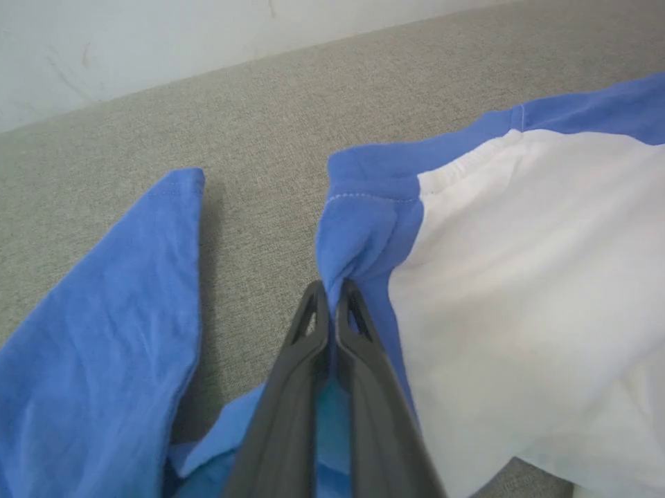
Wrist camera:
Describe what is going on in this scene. A gripper is reaching in from the bottom of the view and pinching a blue edge of some blue and white fabric. More blue fabric lies to the left, and everything rests on a grey-brown textured surface with a pale area behind it.
What is the direct line distance between the garment at pixel (562, 241) and the spot at pixel (34, 388) in cm? Tell me briefly. Around 25.7 centimeters.
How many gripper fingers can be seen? Two gripper fingers can be seen.
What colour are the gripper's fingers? The gripper's fingers are dark grey.
